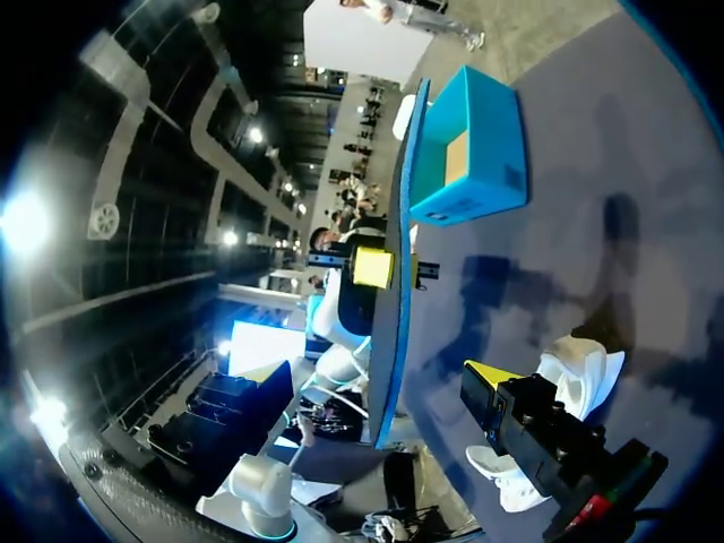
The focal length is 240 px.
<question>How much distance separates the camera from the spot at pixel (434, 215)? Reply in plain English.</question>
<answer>About 0.592 metres.</answer>
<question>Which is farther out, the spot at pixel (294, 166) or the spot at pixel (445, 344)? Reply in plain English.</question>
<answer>The spot at pixel (294, 166) is more distant.</answer>
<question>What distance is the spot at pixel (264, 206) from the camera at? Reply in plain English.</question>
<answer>Estimated at 7.333 metres.</answer>
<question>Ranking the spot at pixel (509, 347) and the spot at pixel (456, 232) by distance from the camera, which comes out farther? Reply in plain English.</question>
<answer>The spot at pixel (456, 232) is the more distant one.</answer>
